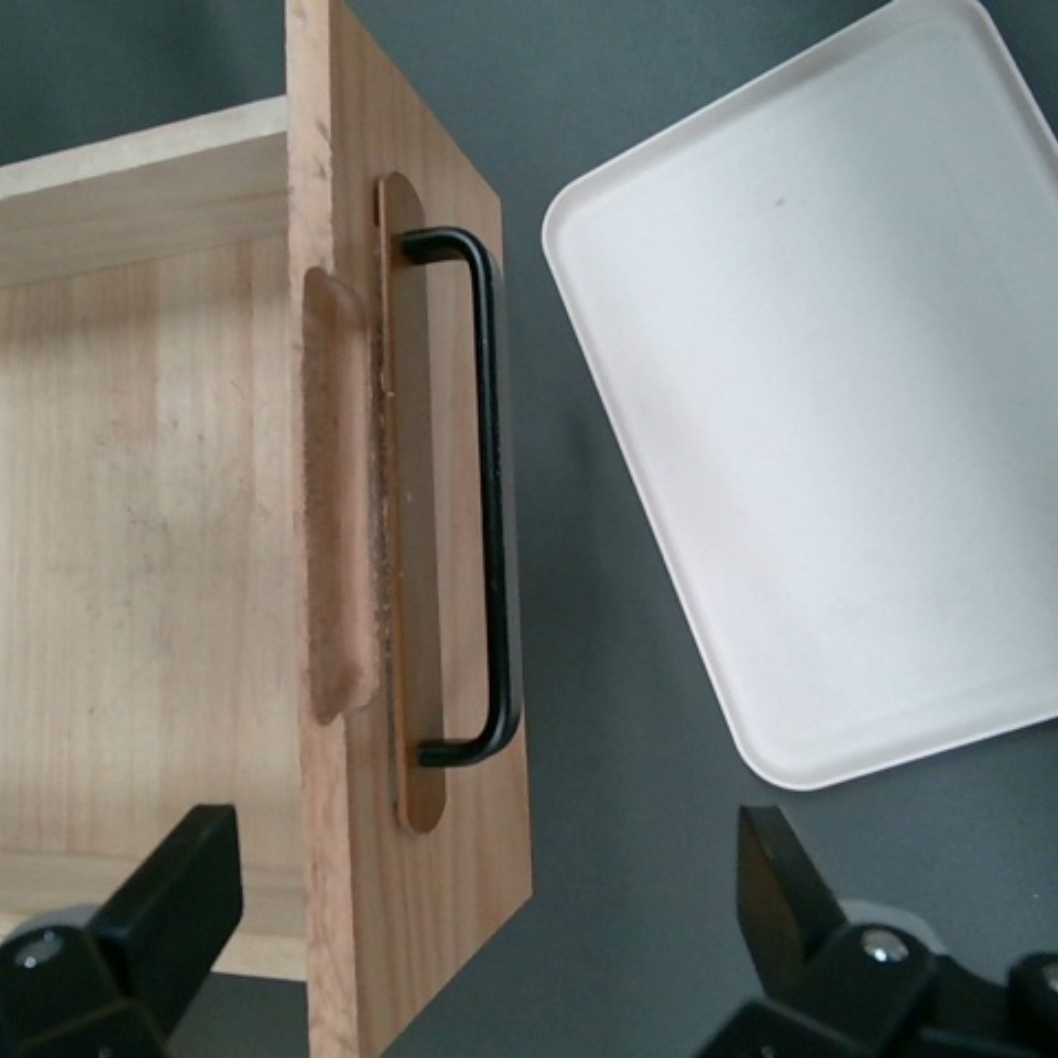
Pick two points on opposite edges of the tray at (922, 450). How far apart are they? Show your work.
Actual span ≈ 38.8 cm
Edge pixels: (773, 70), (1027, 724)
Apparent span = √((1027 - 773)² + (724 - 70)²) = 702 px
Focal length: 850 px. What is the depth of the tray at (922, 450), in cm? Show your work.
Distance from the camera = focal length × actual span / apparent span = 850 × 38.8 / 702 = 47.0 cm
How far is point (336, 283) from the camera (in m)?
0.24
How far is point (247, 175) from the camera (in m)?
0.31
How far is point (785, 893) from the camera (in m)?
0.11
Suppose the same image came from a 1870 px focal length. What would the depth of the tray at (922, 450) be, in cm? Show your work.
Distance from the camera = focal length × actual span / apparent span = 1870 × 38.8 / 702 = 103.4 cm
